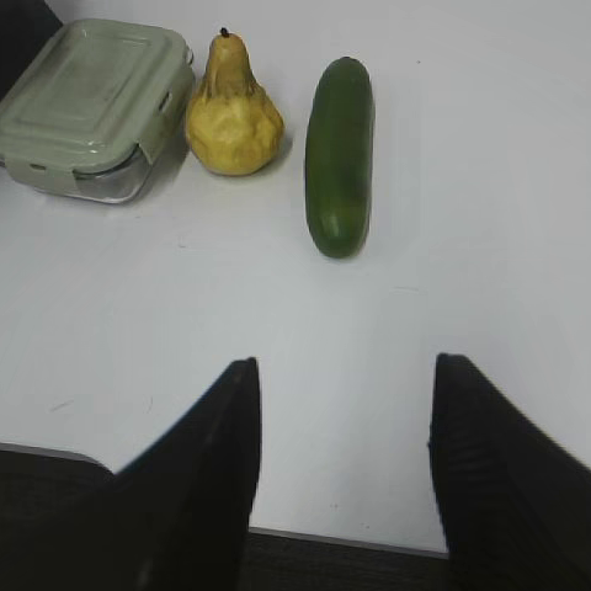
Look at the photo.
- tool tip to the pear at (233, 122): 31.4 centimeters
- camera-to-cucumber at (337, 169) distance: 39.5 centimeters
